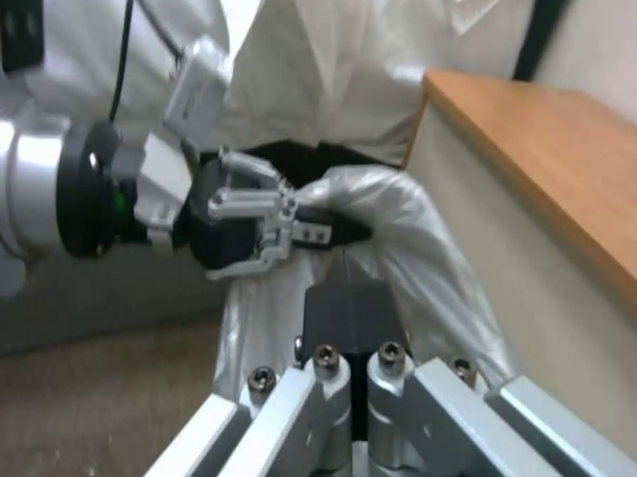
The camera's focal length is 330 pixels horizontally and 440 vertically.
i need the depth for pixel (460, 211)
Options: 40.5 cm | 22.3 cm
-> 40.5 cm
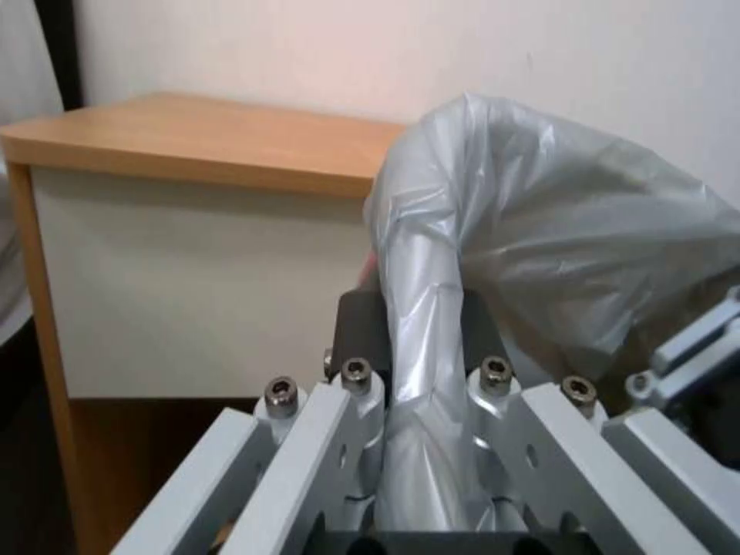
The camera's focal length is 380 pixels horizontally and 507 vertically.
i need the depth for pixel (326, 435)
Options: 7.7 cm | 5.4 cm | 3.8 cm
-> 7.7 cm
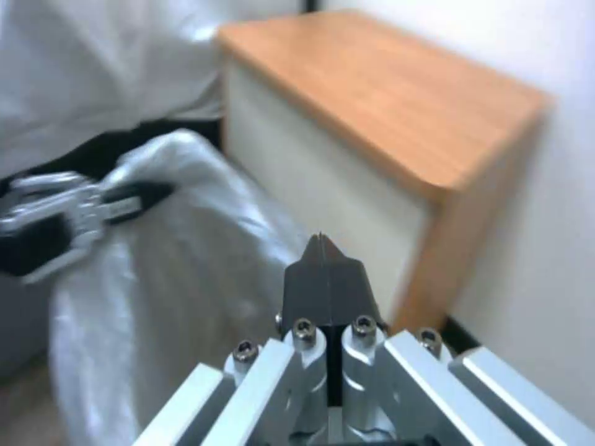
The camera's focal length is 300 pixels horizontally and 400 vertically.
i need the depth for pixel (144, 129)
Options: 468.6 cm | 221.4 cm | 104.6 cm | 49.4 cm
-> 49.4 cm
